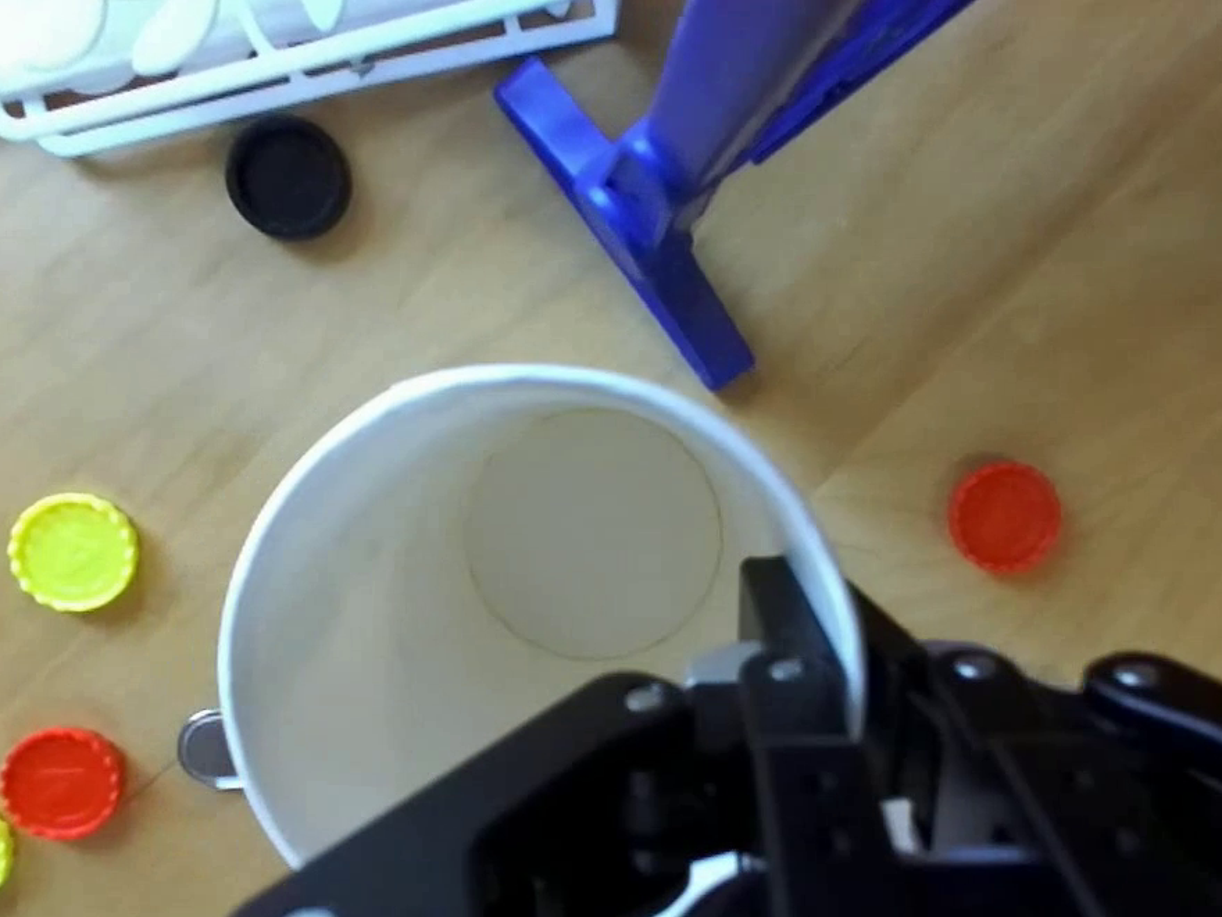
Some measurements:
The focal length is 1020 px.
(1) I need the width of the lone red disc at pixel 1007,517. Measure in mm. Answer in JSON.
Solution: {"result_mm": 36}
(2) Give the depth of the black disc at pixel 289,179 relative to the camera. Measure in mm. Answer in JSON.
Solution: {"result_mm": 269}
